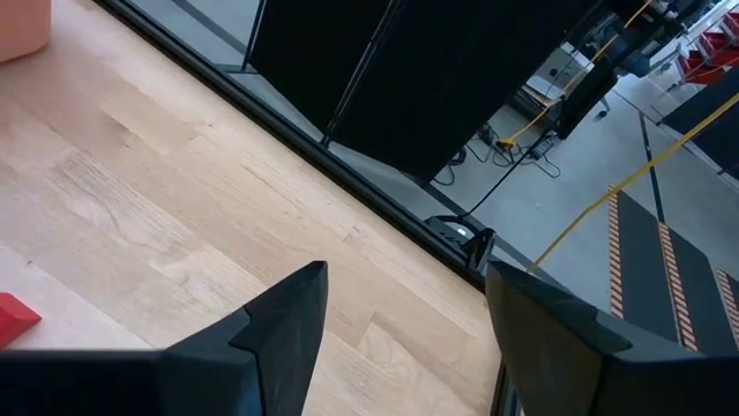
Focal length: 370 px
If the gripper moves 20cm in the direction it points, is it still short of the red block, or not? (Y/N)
N
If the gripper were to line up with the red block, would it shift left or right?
left
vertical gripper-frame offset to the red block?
9.5cm down
